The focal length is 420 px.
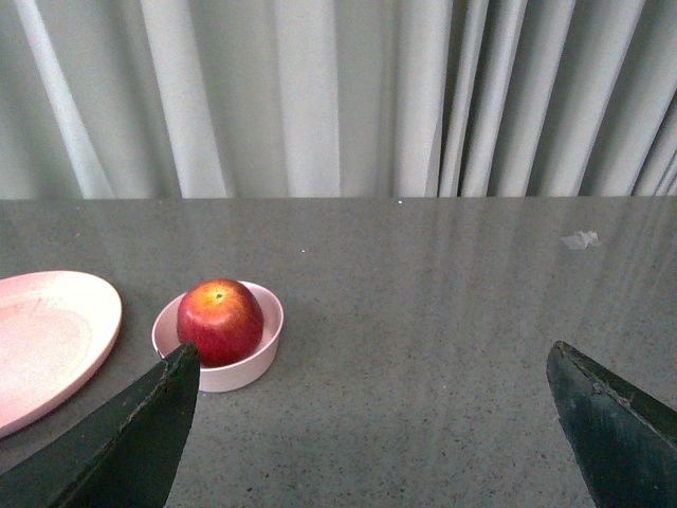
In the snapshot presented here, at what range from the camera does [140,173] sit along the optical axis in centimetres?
71.1

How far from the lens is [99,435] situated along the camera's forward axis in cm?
6.9

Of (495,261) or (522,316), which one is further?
(495,261)

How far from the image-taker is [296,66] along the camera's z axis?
60.3 cm

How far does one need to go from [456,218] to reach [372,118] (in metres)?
0.203

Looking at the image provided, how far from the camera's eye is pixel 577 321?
17.80 inches

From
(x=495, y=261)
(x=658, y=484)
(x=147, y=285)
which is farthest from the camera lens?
(x=495, y=261)

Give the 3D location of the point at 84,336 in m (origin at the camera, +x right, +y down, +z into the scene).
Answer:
(-0.261, 0.079, 0.428)

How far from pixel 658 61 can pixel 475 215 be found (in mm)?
316

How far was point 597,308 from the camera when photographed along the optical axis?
1.545 ft

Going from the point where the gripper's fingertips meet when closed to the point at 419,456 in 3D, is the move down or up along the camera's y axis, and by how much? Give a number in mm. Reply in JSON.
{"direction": "down", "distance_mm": 130}

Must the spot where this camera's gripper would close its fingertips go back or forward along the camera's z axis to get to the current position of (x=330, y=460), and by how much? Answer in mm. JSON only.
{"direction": "forward", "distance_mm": 219}

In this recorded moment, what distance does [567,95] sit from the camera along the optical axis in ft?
2.012

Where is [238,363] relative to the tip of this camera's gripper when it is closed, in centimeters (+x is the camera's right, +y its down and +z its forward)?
(-9.1, 6.4, 24.7)

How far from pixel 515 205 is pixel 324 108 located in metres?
0.349

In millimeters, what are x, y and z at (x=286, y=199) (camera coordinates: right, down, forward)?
(-89, -101, 715)

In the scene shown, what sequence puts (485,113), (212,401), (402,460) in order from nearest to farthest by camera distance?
(402,460), (212,401), (485,113)

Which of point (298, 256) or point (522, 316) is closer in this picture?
point (522, 316)

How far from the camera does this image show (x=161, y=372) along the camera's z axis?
8.6 cm

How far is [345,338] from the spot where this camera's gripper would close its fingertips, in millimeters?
335

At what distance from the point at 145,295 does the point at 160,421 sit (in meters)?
0.453

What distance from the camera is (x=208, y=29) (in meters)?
0.586

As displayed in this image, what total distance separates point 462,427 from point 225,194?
0.541 m

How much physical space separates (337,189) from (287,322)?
12.63 inches

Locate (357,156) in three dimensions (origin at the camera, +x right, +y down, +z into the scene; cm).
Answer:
(2.9, -16.6, 68.0)

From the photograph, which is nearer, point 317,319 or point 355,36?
point 317,319

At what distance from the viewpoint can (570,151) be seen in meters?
0.653
